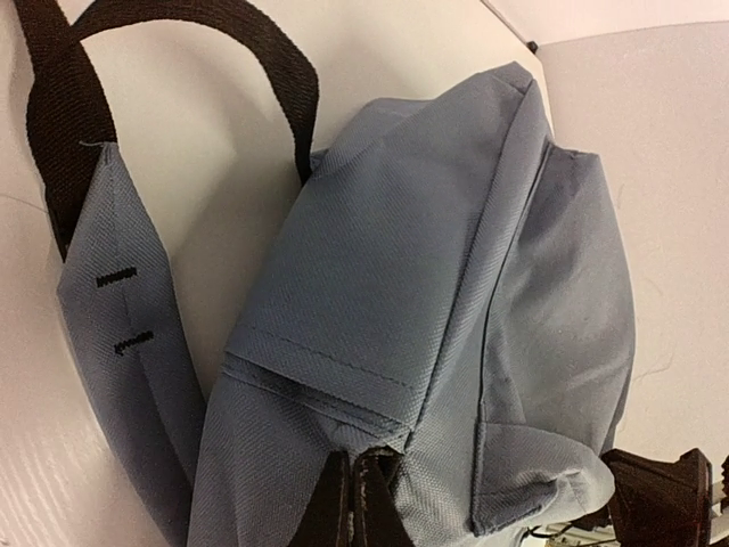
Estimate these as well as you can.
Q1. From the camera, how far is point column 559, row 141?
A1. 0.629 m

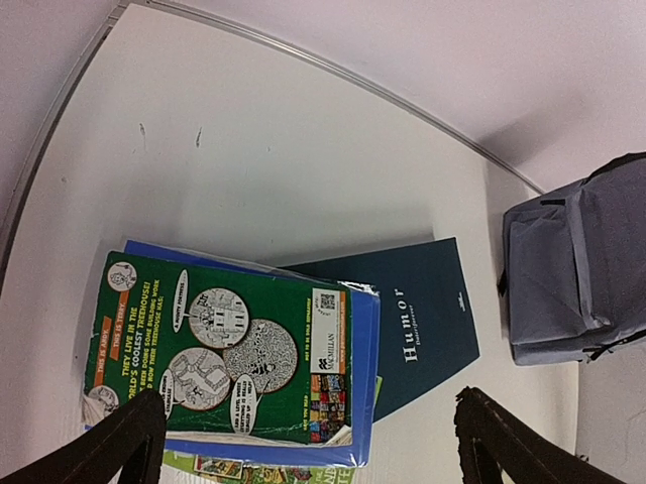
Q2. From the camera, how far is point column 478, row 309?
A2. 0.493 m

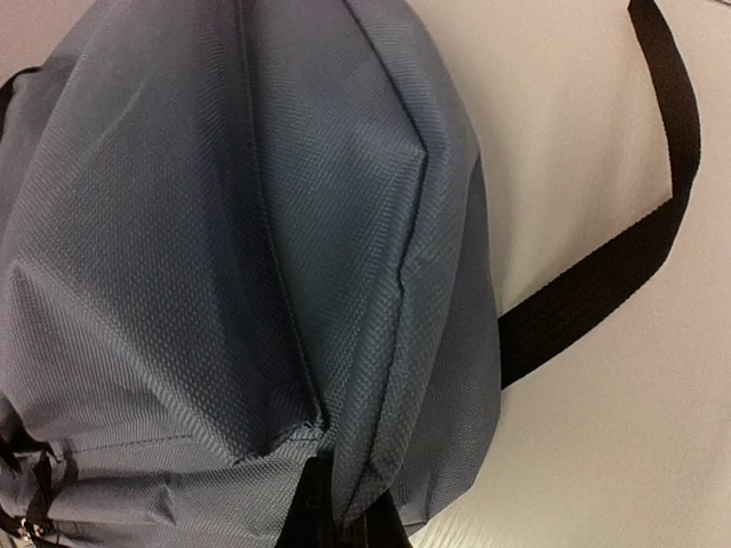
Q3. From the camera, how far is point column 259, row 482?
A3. 0.113 m

